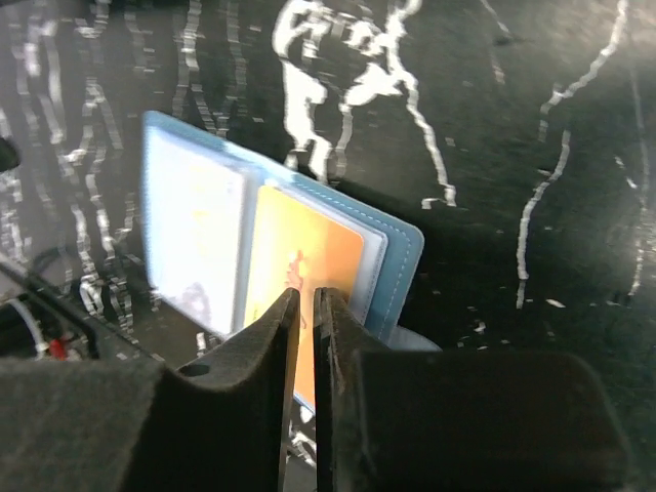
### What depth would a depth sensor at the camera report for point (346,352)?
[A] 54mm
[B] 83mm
[B]

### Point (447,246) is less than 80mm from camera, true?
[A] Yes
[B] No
[B]

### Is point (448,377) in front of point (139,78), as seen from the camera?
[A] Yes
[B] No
[A]

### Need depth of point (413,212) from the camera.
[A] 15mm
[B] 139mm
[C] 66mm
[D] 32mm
[B]

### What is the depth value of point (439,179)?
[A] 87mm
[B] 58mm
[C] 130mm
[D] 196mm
[C]

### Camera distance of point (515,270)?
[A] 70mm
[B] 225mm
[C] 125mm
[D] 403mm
[C]

